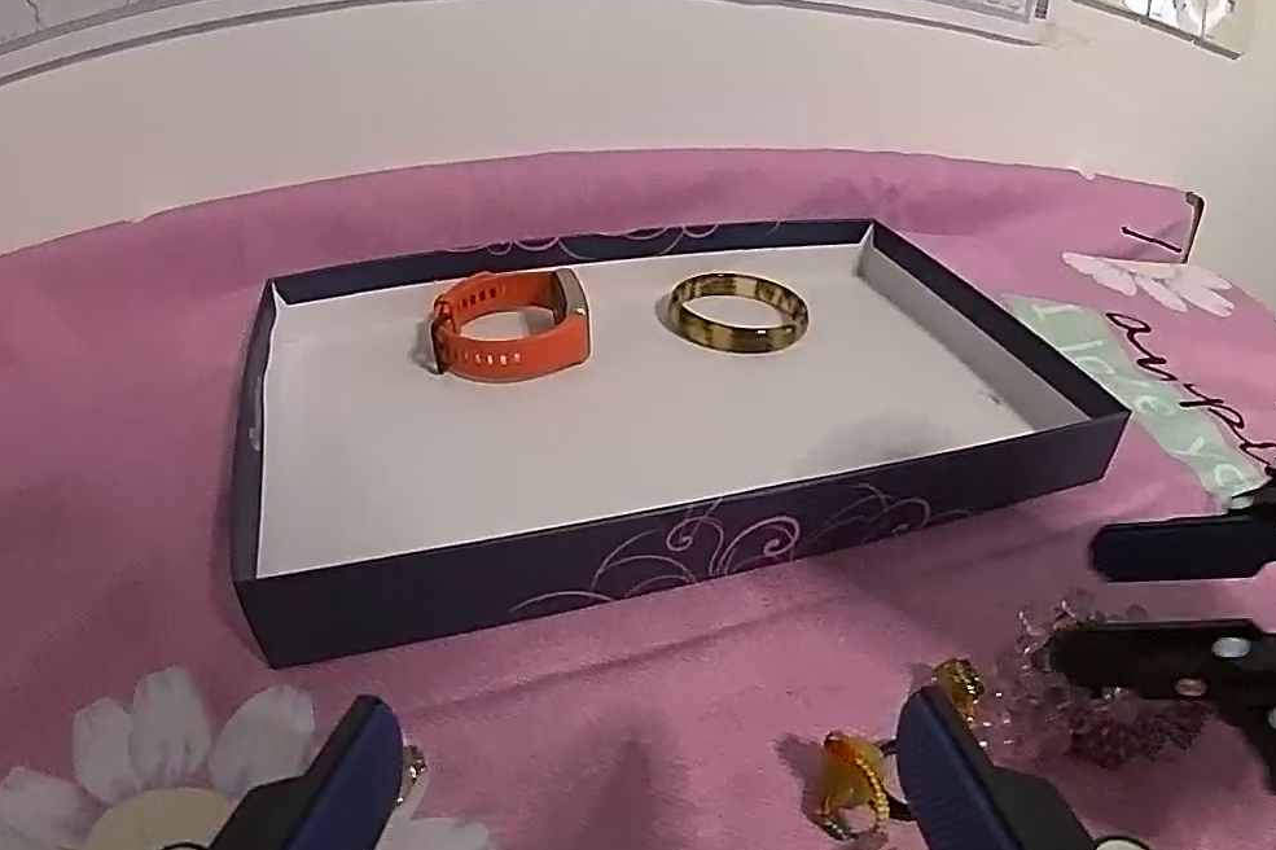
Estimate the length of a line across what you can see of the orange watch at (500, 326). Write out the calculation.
Physical span ≈ 6.0 cm
Edge pixels: (430, 330), (587, 322)
Span in the image = √((587 − 430)² + (330 − 322)²) = 157 px
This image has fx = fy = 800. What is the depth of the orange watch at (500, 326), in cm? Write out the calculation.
Distance = focal length × physical span / span in the image = 800 × 6.0 / 157 = 30.6 cm
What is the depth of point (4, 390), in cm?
28.5
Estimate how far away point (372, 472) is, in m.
0.251
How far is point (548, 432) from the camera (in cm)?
27.5
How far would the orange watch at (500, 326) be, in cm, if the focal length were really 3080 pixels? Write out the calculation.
Distance = focal length × physical span / span in the image = 3080 × 6.0 / 157 = 117.7 cm
